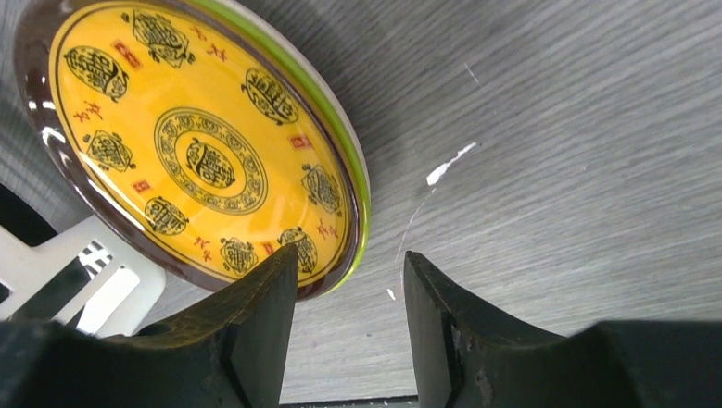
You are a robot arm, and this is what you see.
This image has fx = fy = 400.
The plate located at <196, 146> appears at a camera distance of 0.159 m.
Comparing point <71, 124> with point <624, 55>, the object at greater depth is point <71, 124>.
The z-distance from the camera to point <455, 340> is 0.072 m.
Point <6, 18> sits 0.177 m from the camera.
Measured from the camera, point <247, 224> is 0.180 m away.
Going straight from point <247, 400> to point <455, 340> covers 0.044 m.
In camera coordinates, point <247, 400> has a depth of 0.080 m.
